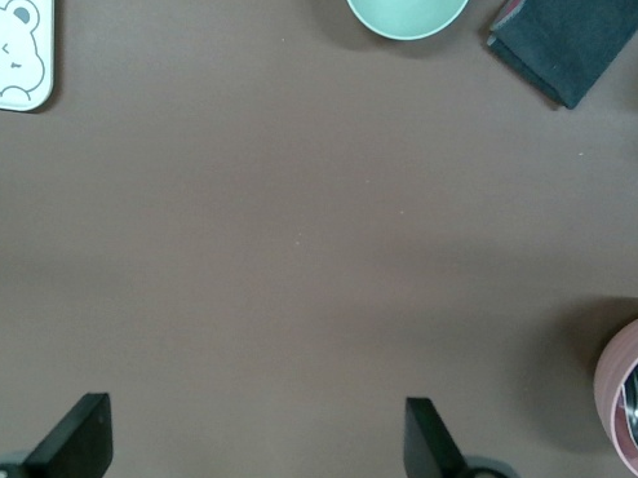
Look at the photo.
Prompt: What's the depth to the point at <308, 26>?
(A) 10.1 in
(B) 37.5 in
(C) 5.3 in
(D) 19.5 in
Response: (D)

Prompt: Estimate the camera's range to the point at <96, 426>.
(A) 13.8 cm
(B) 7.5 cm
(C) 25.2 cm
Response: (A)

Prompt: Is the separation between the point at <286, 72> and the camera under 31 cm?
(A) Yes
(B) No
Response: (B)

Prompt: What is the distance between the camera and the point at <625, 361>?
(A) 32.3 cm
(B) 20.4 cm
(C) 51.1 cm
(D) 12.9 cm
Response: (C)

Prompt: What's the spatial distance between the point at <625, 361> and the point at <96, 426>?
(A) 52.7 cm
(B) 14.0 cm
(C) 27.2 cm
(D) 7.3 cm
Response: (A)

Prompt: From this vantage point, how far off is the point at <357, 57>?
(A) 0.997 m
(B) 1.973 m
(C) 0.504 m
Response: (C)

